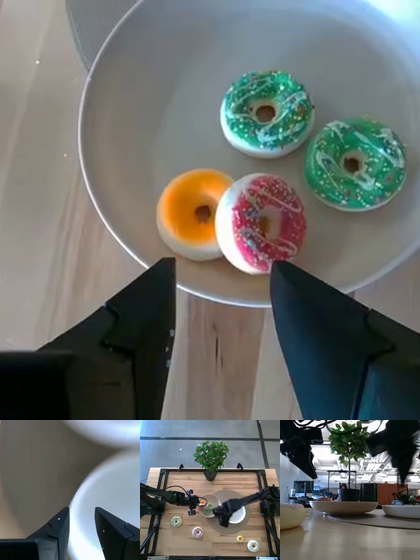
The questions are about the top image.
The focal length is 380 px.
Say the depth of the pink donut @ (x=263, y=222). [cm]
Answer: about 17.4 cm
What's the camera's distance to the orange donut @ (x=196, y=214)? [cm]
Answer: about 19.3 cm
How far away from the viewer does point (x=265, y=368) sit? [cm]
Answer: about 19.5 cm
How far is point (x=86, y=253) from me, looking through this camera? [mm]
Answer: about 224 mm
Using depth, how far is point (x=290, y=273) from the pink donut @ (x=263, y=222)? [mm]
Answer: about 79 mm
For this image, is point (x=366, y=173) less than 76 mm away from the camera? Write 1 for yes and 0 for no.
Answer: 0
